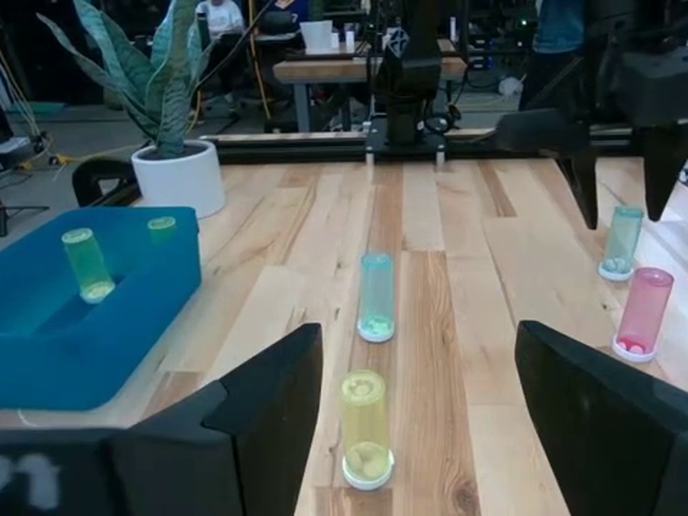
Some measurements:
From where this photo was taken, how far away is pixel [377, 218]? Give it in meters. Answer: 0.546 m
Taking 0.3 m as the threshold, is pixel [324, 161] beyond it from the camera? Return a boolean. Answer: True
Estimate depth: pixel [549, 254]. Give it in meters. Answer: 0.446 m
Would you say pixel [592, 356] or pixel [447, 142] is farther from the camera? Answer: Pixel [447, 142]
